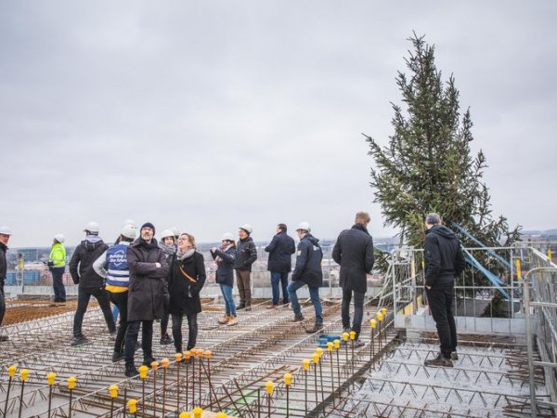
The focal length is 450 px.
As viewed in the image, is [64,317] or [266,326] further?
[64,317]

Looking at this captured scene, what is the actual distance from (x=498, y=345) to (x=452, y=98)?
551cm

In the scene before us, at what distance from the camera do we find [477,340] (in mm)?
7087

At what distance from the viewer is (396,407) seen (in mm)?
4423

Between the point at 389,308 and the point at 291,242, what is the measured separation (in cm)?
266

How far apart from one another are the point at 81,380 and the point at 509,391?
4.93 meters

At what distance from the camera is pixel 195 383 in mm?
5138

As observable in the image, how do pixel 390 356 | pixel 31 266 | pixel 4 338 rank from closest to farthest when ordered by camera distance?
pixel 390 356
pixel 4 338
pixel 31 266

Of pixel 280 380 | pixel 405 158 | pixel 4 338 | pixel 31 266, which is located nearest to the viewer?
pixel 280 380

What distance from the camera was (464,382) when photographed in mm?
5183

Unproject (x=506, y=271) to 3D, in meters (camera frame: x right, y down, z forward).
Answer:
(4.59, 1.26, 8.99)

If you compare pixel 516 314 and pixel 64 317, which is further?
pixel 64 317

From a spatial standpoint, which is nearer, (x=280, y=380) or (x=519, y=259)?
(x=280, y=380)

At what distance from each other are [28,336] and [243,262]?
4.40 m

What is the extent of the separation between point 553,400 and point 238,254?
23.1 ft

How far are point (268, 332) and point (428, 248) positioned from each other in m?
3.18

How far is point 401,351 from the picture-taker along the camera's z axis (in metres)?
6.48

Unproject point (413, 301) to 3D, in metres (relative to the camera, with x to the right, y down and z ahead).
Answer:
(2.36, 1.61, 7.80)

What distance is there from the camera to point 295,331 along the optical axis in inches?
298

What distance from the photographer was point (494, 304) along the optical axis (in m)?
9.31

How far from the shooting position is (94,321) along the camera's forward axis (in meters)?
9.79

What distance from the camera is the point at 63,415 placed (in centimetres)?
419

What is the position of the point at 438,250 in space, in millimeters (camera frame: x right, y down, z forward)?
(2124, 549, 5917)
